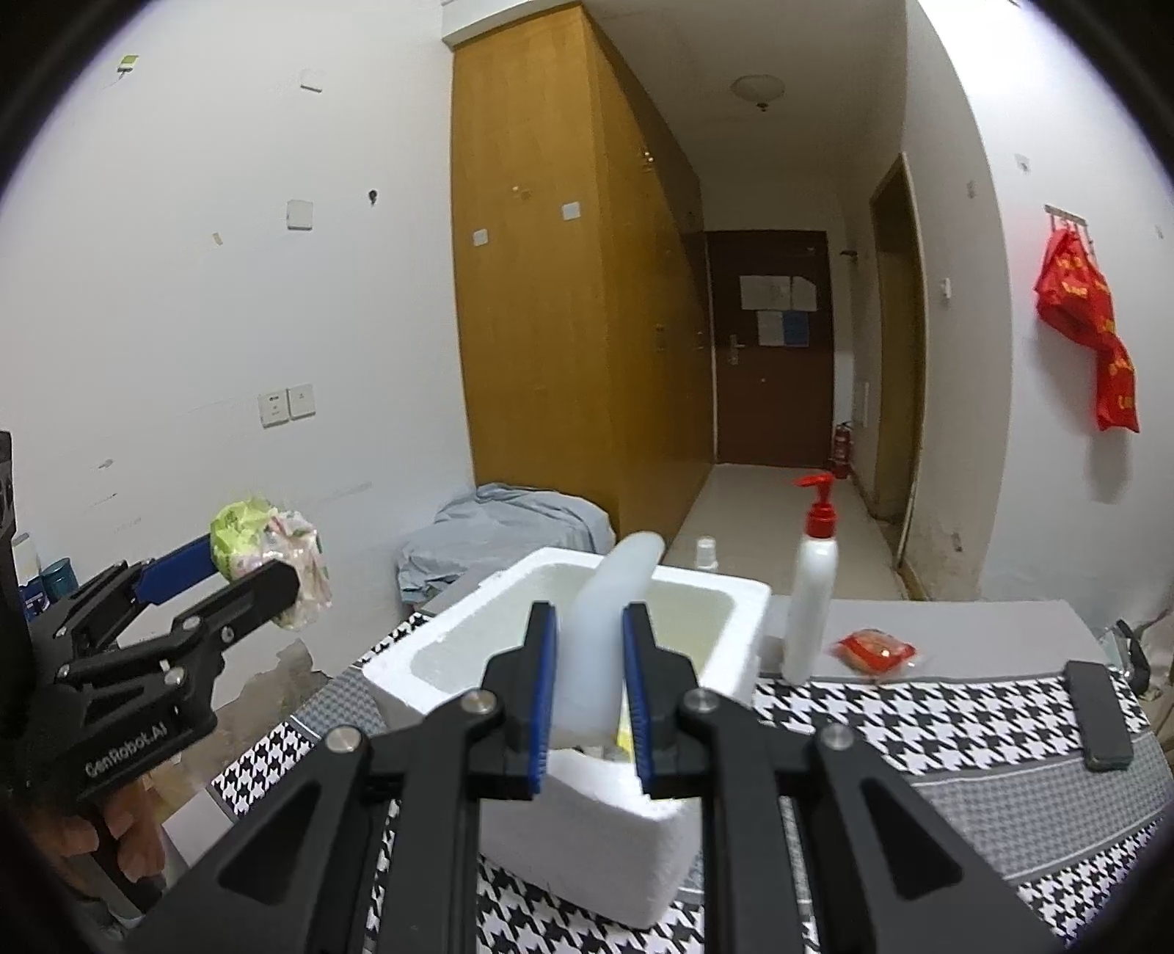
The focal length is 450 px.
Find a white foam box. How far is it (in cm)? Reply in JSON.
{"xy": [593, 839], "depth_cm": 14.7}
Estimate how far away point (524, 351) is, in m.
1.502
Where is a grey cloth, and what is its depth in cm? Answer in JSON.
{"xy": [495, 525], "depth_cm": 145.5}
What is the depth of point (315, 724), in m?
0.351
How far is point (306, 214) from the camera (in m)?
0.873
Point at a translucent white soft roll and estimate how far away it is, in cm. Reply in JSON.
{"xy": [588, 677], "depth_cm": 11.1}
